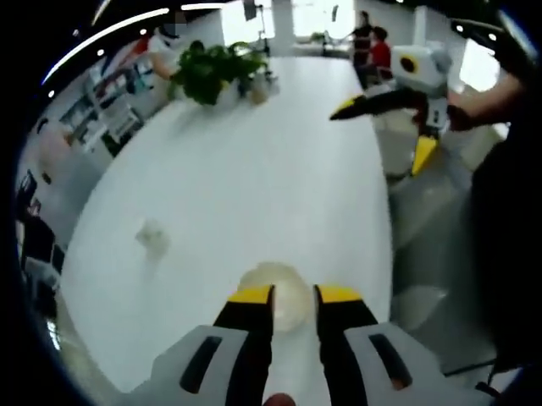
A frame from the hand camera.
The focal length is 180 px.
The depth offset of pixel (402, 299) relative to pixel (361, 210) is -0.102 m.
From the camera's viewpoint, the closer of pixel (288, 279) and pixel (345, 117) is pixel (288, 279).
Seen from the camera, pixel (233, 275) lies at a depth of 0.279 m.
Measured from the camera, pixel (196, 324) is 0.229 m away.
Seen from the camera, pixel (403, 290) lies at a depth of 0.238 m.
